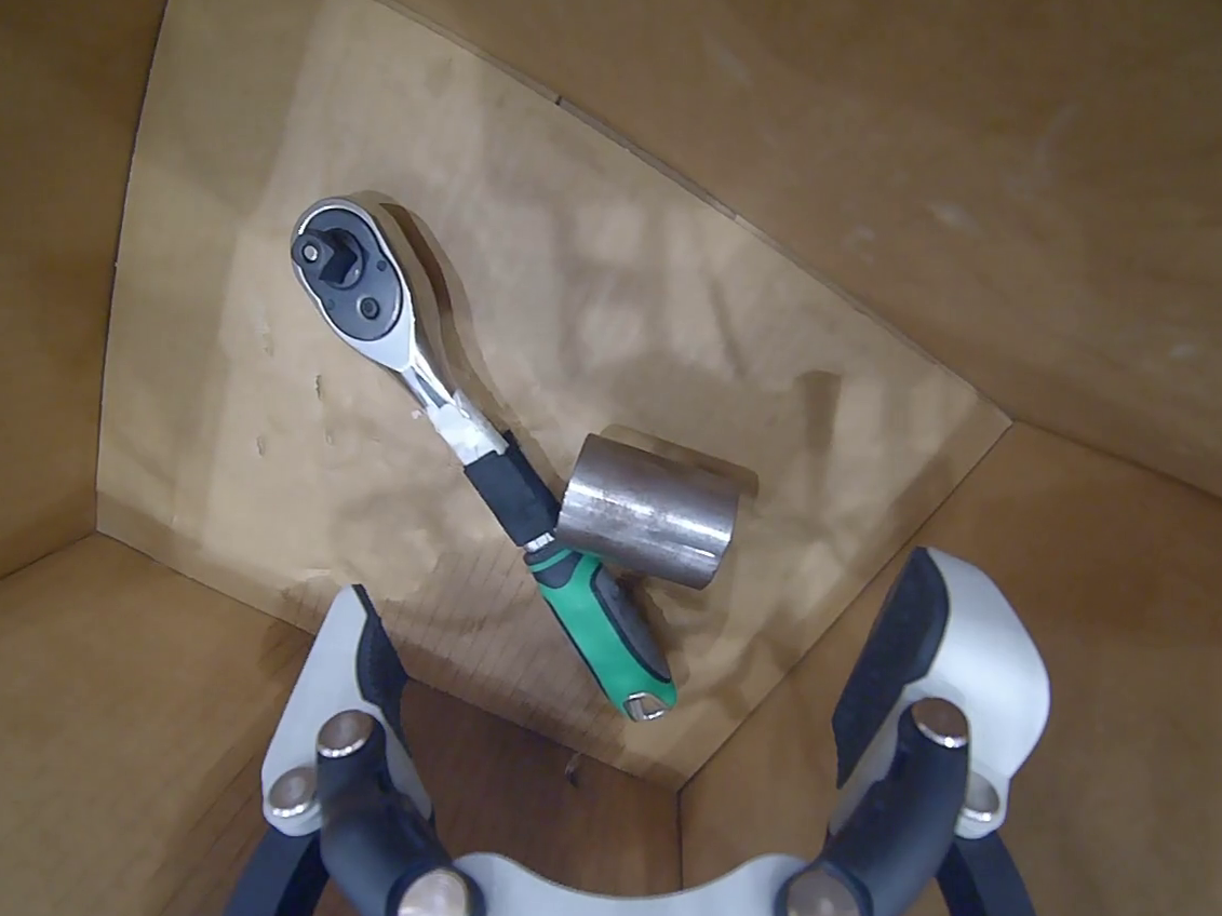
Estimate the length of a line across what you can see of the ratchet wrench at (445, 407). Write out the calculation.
Actual span ~ 20.0 cm
Edge pixels: (318, 202), (639, 720)
Span in pixels = sqrt((639 - 318)**2 + (720 - 202)**2) = 609 px
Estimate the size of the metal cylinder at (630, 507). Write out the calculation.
Actual span ~ 5.2 cm
Edge pixels: (568, 487), (730, 540)
Span in pixels = sqrt((730 - 568)**2 + (540 - 487)**2) = 170 px
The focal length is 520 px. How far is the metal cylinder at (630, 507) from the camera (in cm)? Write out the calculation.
Depth = focal length * actual span / span in pixels = 520 * 5.2 / 170 = 15.9 cm
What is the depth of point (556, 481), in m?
0.191
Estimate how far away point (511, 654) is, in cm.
22.5
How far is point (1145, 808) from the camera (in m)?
0.098
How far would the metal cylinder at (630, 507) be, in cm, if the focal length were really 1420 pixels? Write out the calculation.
Depth = focal length * actual span / span in pixels = 1420 * 5.2 / 170 = 43.4 cm
